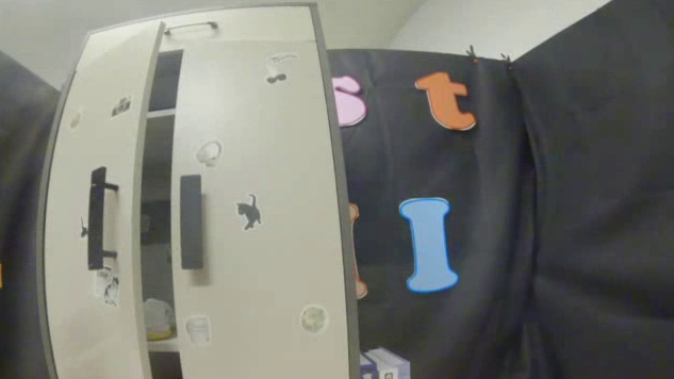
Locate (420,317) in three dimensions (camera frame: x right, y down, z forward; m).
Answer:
(0.265, 0.431, 0.957)

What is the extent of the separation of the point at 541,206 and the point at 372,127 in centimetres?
65.7

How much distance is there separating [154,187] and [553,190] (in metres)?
1.216

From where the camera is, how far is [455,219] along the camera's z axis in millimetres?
1044

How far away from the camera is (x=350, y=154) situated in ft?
3.518

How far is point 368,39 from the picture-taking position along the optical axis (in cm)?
255.6

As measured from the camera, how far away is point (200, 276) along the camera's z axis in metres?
0.459

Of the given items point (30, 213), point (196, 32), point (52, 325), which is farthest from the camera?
point (30, 213)

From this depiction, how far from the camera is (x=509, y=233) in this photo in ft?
3.374

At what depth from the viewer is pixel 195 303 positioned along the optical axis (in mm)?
446

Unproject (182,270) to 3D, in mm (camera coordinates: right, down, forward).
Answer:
(-230, 132, 458)

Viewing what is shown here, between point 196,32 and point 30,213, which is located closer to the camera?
point 196,32

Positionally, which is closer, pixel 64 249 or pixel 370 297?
pixel 64 249

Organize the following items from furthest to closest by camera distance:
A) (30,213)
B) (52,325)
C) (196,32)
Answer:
(30,213) > (196,32) > (52,325)

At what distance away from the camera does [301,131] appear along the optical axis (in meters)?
0.557

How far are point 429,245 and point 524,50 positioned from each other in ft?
3.471

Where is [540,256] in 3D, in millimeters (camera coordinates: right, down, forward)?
(711, 218, 1018)

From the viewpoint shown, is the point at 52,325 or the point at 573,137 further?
the point at 573,137

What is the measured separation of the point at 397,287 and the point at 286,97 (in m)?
0.705

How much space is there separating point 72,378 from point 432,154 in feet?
3.788

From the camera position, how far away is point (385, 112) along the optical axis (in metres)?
1.130

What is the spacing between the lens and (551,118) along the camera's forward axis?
103.9 centimetres

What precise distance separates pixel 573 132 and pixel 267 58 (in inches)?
38.15
